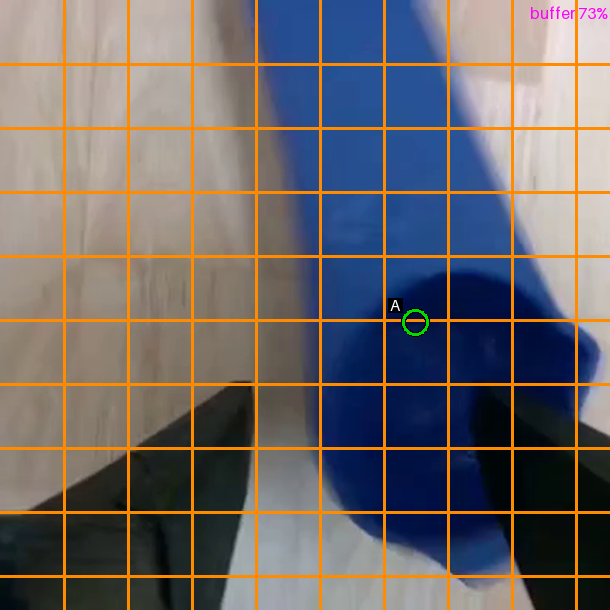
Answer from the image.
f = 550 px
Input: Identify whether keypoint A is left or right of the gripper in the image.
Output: right
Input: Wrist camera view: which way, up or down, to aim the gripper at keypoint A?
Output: up
